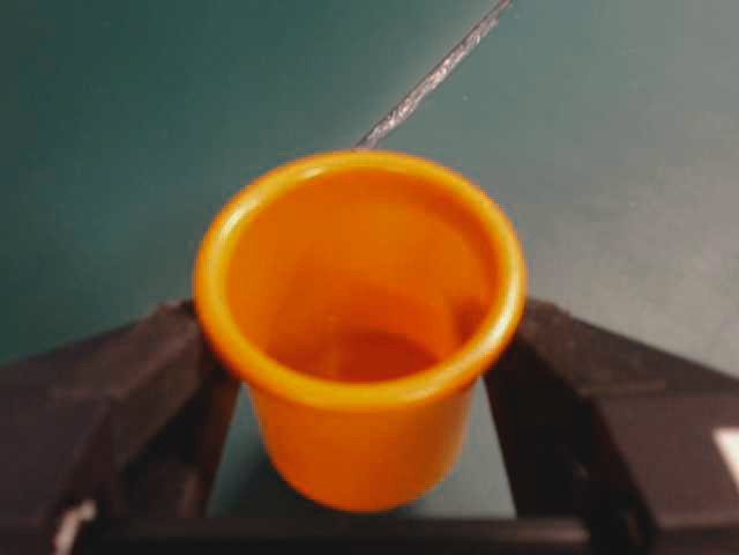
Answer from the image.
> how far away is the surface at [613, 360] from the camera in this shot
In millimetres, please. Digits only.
95
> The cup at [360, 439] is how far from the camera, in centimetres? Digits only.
11.8
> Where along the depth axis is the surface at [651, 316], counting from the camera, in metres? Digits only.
0.193
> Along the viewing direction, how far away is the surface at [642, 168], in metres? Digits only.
0.232
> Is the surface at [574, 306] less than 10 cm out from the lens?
no
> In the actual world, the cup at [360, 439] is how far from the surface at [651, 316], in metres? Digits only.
0.109
